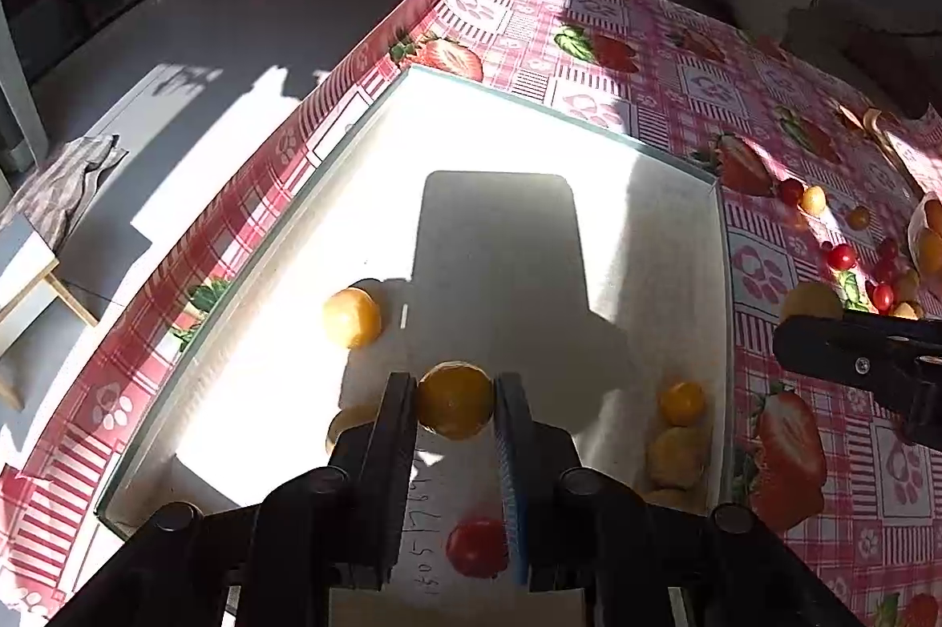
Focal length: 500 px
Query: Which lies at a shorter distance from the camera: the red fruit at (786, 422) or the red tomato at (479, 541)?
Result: the red tomato
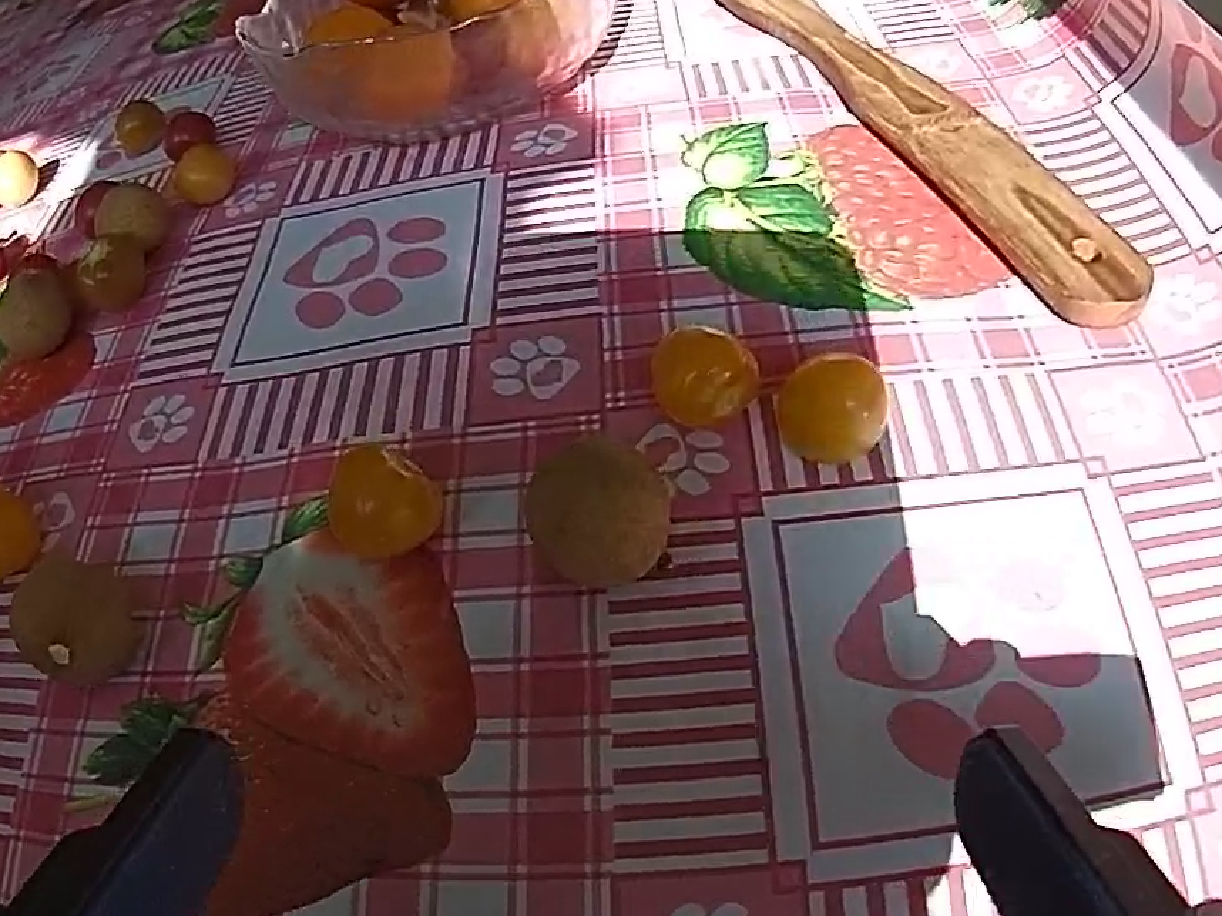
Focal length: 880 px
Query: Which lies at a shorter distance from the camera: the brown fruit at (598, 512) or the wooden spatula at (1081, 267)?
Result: the brown fruit
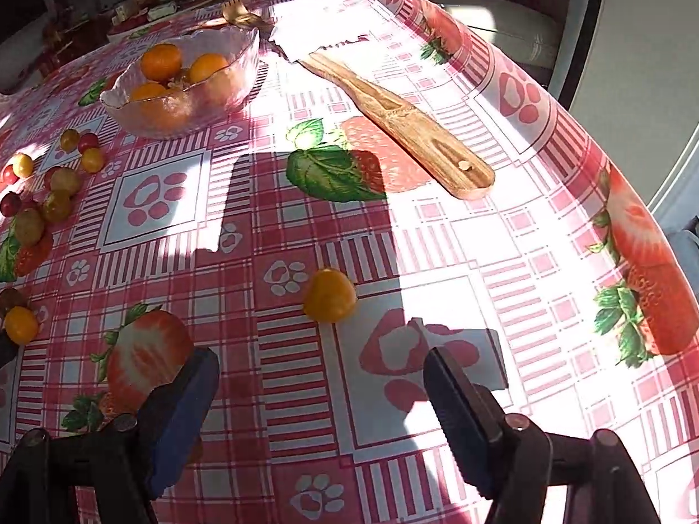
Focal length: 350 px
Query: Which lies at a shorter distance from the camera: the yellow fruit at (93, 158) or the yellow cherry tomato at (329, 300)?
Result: the yellow cherry tomato
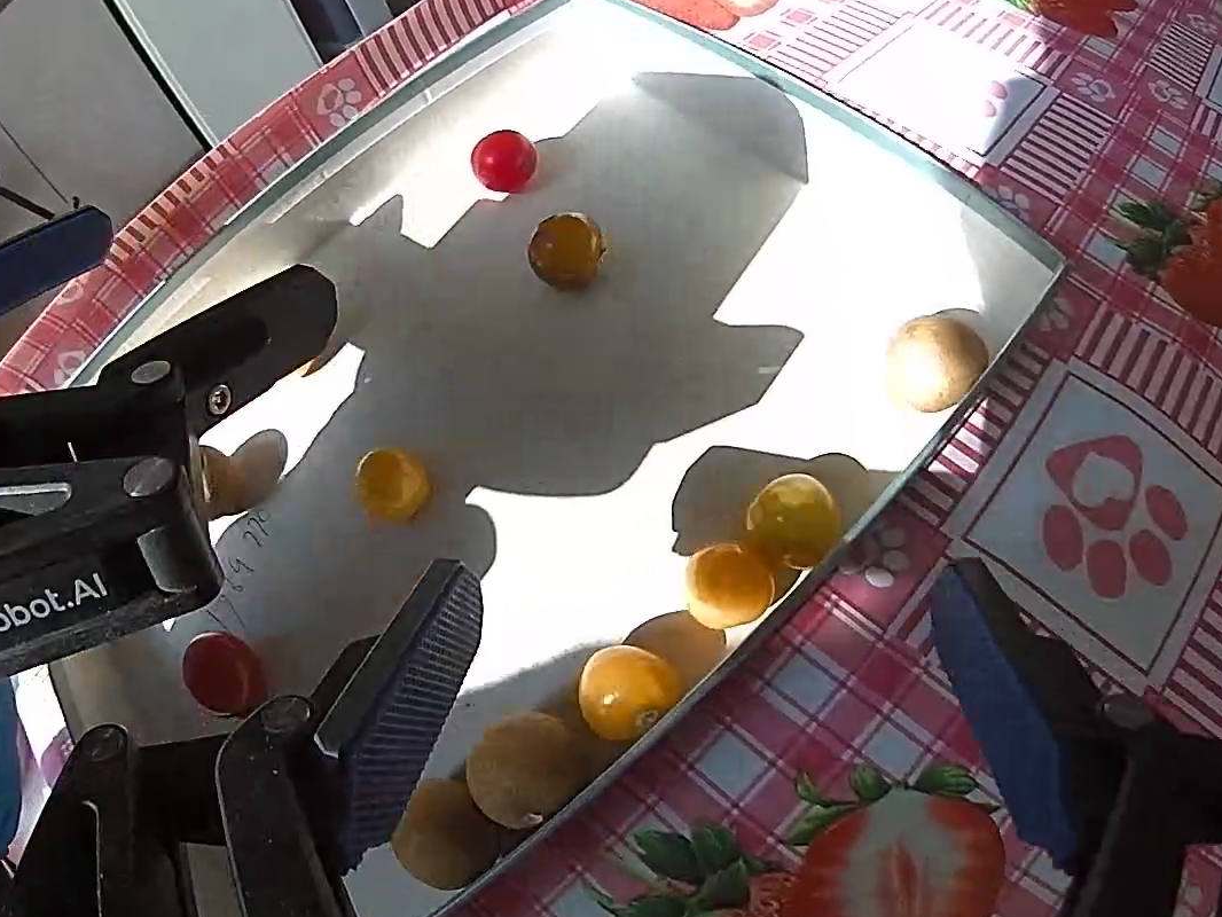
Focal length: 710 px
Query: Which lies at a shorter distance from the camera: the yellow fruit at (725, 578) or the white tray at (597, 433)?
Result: the yellow fruit
